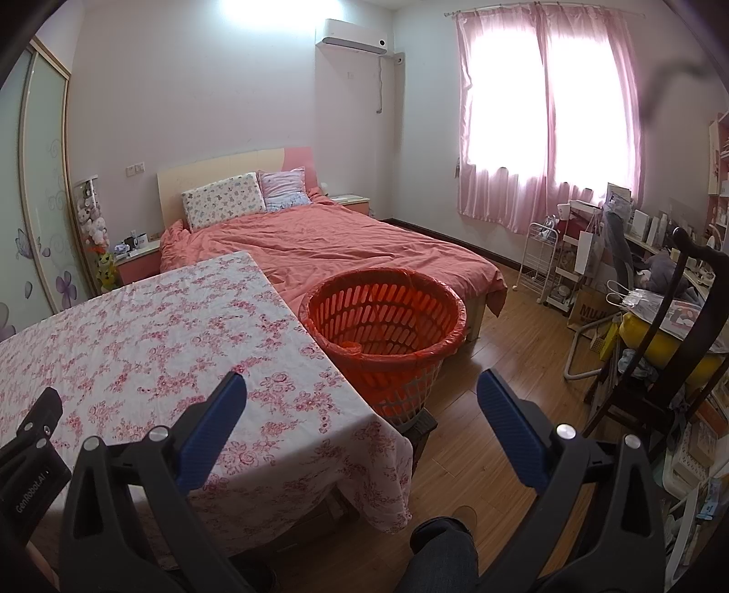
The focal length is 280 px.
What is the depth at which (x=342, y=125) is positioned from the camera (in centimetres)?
257.8

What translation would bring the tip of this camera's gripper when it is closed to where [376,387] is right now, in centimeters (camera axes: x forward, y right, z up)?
(24.6, 1.9, -8.6)

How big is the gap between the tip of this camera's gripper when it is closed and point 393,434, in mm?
196

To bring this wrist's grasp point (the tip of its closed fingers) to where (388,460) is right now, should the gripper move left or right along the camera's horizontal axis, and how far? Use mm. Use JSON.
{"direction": "right", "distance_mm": 29}

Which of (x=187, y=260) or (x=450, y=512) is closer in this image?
(x=450, y=512)

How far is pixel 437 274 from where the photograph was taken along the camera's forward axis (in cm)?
112.3

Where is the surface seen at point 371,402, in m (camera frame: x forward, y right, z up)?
(0.402, 0.013, -0.156)

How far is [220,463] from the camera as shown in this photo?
0.672 feet

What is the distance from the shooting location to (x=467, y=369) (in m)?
1.31

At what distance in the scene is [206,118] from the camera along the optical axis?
1.77 metres

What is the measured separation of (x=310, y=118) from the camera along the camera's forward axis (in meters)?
2.35

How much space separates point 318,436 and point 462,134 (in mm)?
2809

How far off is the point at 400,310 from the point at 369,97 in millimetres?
3042

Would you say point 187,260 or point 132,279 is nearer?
point 187,260

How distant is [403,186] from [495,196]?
1.22m

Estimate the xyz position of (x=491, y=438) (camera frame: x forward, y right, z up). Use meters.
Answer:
(0.954, 0.526, -0.569)

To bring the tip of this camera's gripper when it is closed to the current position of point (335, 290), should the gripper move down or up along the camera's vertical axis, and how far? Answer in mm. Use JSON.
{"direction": "up", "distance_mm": 51}

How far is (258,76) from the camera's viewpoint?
1.84 meters

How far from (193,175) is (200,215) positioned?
1.328 feet

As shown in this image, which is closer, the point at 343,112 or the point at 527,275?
the point at 527,275

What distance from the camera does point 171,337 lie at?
36.4cm

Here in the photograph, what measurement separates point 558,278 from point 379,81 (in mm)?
2820

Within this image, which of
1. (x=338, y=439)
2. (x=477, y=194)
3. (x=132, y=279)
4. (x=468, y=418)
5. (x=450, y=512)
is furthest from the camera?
(x=477, y=194)

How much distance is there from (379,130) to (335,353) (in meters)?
3.23

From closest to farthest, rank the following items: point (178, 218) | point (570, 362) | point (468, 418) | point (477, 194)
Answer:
point (468, 418) → point (570, 362) → point (178, 218) → point (477, 194)

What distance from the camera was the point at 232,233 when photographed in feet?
5.66

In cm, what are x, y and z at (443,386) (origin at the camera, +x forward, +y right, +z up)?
(122.7, 37.6, -40.9)
